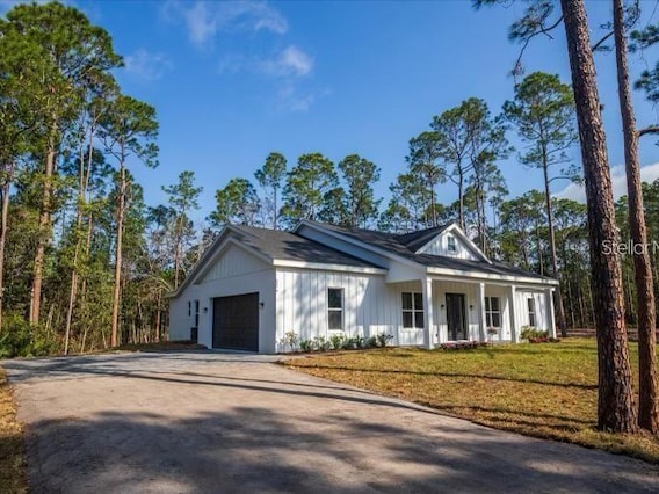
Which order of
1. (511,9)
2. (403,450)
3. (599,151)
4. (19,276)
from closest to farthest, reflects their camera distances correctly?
(403,450)
(599,151)
(511,9)
(19,276)

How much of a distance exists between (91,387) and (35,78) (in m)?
7.27

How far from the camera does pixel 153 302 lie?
37.6m

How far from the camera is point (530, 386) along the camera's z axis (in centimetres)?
865

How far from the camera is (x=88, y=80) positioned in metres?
22.9

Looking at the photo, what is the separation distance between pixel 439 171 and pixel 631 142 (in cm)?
2882

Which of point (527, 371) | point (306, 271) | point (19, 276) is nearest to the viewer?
point (527, 371)

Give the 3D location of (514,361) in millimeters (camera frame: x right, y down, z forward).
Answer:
(4824, 2983, 12035)

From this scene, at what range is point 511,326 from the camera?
60.6ft

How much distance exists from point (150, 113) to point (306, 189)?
13.3m

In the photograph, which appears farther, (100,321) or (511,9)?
(100,321)

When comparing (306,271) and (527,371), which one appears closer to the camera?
(527,371)

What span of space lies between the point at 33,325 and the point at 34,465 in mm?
16115

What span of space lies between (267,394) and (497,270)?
46.0 feet

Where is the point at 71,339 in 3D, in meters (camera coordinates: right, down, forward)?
(-19.55, 6.98, 34.04)

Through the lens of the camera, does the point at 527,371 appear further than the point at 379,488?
Yes

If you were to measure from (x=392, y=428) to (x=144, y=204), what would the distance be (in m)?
37.6

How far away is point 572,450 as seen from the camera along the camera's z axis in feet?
15.9

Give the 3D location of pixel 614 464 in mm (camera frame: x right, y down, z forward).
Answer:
(2719, 2079, 4431)

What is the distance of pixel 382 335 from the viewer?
1612 centimetres

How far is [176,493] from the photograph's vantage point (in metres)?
3.46

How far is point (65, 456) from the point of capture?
4346 millimetres

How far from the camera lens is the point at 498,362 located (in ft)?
38.7
